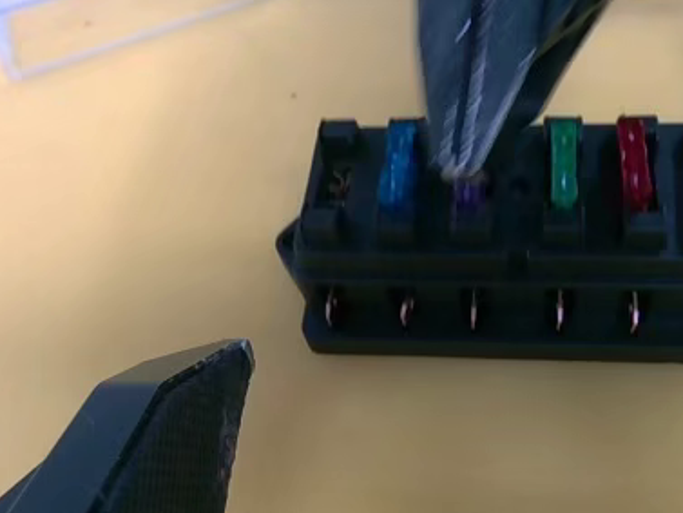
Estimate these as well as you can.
Is the point at (470,316) out past 0.062 m from the camera? True or false?
True.

How far is the point at (76,42) from where the picture was taken?
Approximately 0.235 m.

How far is the point at (417,153) away from the point at (470,316)?
Approximately 0.034 m.

